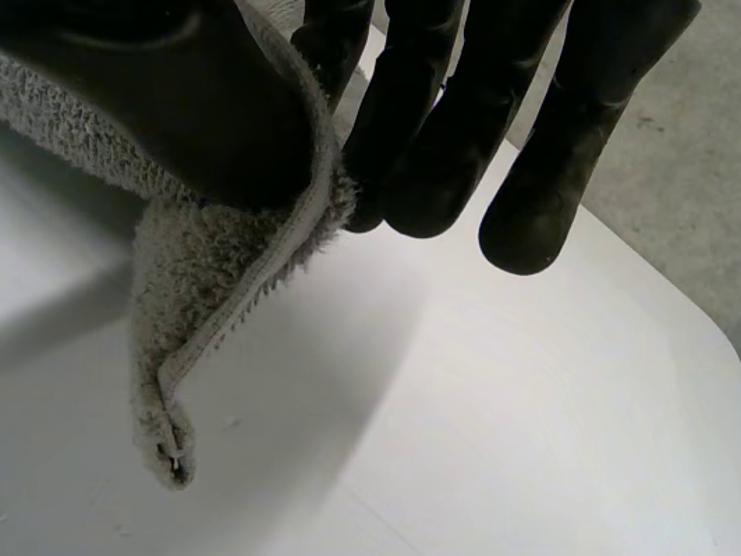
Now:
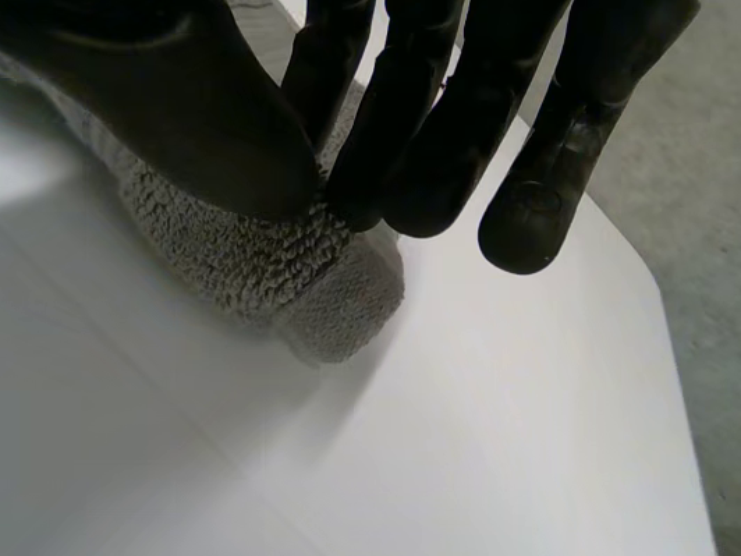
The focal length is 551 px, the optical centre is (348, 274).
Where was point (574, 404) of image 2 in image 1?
[697, 496]
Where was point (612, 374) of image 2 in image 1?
[718, 455]
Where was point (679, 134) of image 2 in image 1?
[731, 202]
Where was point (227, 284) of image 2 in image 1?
moved
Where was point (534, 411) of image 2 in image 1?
[668, 512]
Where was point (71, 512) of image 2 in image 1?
out of view
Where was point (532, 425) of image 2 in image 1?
[671, 527]
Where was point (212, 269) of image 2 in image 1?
moved
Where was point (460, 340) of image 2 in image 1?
[597, 456]
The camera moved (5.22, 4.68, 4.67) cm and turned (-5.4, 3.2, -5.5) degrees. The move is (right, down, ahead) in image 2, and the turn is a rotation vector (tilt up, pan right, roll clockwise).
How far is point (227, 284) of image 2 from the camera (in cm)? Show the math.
Same point in image 1: it moved, so can't triangulate
Depth by eye ≈ 14.5 cm
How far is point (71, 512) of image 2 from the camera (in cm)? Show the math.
Same point in image 1: out of view, so can't triangulate
Depth by eye ≈ 11.0 cm
